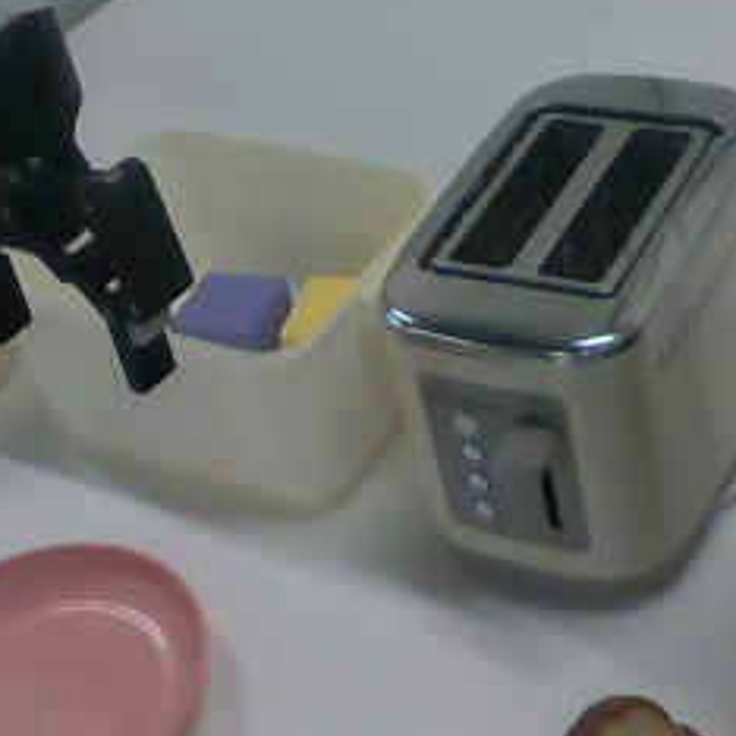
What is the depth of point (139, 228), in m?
0.728
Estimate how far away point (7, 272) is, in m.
0.830
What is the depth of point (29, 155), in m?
0.724
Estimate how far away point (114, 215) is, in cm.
71.5
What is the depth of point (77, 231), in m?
0.758
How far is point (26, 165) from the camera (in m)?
0.734
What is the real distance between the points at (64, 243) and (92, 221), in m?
0.039
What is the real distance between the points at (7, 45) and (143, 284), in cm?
10.4
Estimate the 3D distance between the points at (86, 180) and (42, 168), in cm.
1.8
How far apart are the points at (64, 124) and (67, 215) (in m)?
0.036
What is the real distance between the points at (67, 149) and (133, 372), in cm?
9.7
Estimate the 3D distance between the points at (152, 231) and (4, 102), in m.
0.075
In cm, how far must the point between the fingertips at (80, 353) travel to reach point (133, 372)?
5.2
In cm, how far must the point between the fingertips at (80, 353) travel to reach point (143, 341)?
6.3
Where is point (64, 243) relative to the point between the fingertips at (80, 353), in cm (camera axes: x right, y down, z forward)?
0.0, -4.8, -5.4
